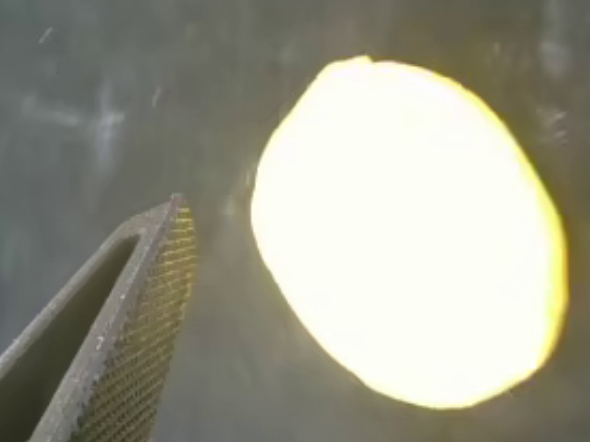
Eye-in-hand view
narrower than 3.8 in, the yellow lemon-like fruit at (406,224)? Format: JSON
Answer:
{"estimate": true}
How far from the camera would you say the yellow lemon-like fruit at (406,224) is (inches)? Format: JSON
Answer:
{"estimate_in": 5.5}
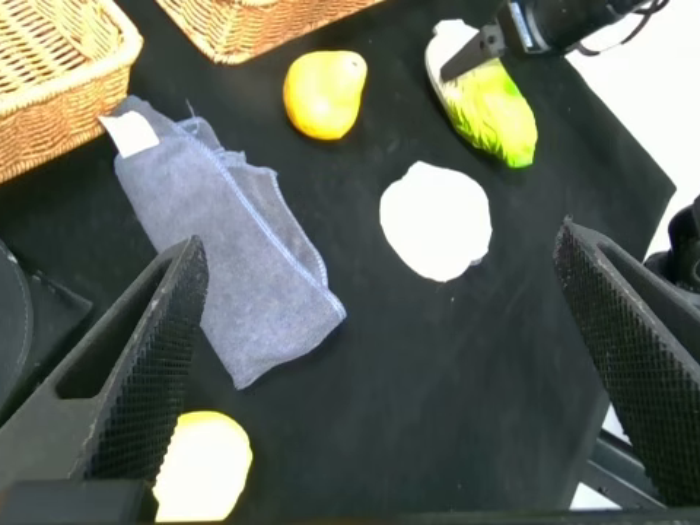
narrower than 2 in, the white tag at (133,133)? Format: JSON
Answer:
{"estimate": true}
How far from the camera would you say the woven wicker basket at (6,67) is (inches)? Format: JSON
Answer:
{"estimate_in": 12.2}
